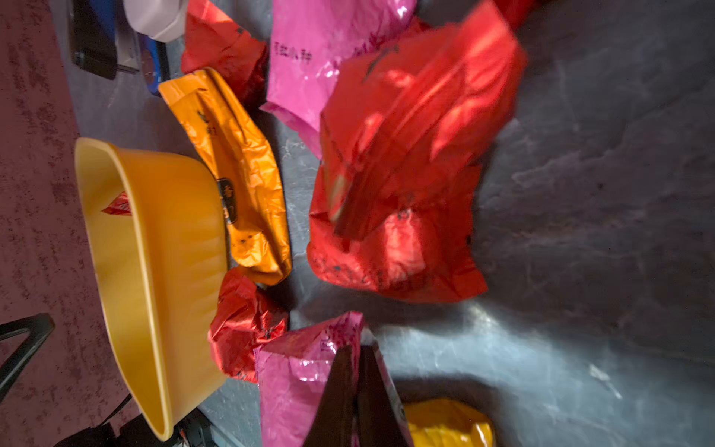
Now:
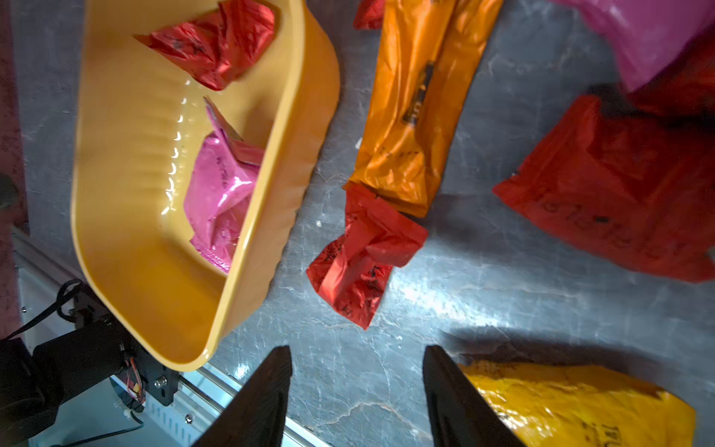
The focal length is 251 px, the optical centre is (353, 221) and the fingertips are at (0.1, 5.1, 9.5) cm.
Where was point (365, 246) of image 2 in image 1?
[224, 323]
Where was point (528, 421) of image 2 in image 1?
out of view
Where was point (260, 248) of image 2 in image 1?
[181, 335]
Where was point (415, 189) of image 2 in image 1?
[268, 260]
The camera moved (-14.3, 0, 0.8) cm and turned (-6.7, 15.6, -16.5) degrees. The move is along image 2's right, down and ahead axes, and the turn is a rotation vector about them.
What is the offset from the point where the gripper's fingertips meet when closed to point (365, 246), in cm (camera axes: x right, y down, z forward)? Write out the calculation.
Match in image 1: (224, 323)
Lens distortion: small
Without the rotation = (224, 323) rotated by (6.7, -15.6, 16.5) degrees = (102, 250)
Parallax in x = 102 - 365 = -263 px
Pixels from centre = 102 - 353 = -251 px
Depth = (focal length * move right - pixels from centre * move ahead) / parallax = (251 * (-14.3) - (-251) * 0.8) / (-263) = (-3589.3 - (-200.8)) / (-263) = -3388.5 / (-263) = 12.9 cm
Right of the camera = (x - centre x) * depth / focal length = (365 - 353) * 12.9 / 251 = 0.6 cm
Down from the camera = (y - centre y) * depth / focal length = (246 - 221) * 12.9 / 251 = 1.3 cm
From the fingertips = (right, down, depth) - fingertips = (0.6, 1.3, 12.9) - (0.1, 5.1, 9.5) = (0.5, -3.8, 3.4) cm
Would the fingertips close on that exact spot? no
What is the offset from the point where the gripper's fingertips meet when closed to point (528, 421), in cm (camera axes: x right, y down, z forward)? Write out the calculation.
Match in image 1: out of view, so can't triangulate
Depth: about 12.3 cm
Right of the camera: about 8.6 cm
Down from the camera: about 9.2 cm
From the fingertips = (right, down, depth) - fingertips = (8.6, 9.2, 12.3) - (0.1, 5.1, 9.5) = (8.5, 4.1, 2.8) cm
Would the fingertips close on that exact spot? no
